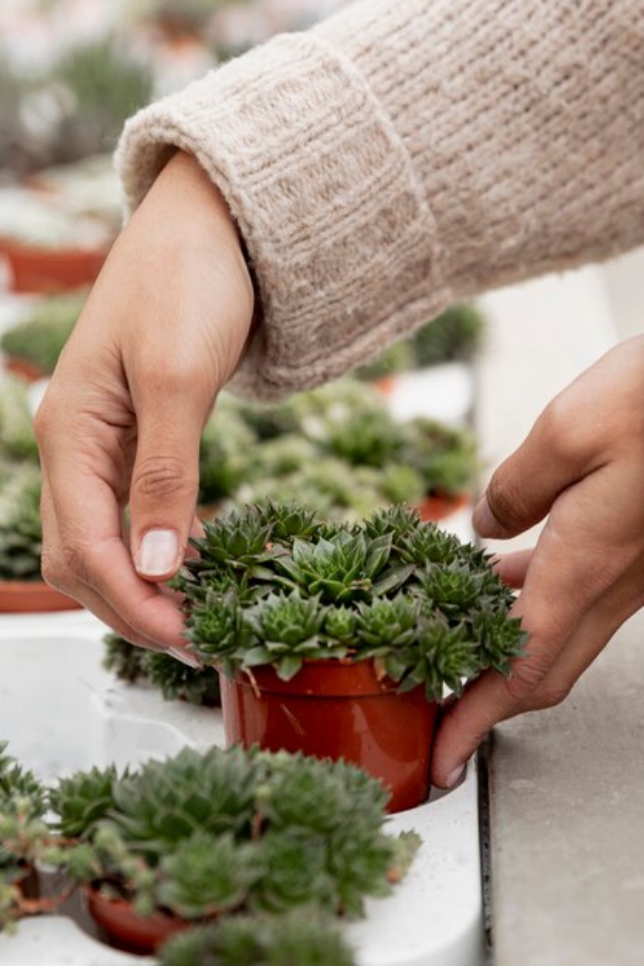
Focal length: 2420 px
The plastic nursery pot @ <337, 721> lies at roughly 89.6 cm from the camera.
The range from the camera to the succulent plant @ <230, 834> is 78.3 cm.
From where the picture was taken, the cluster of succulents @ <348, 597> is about 89.9 cm away.
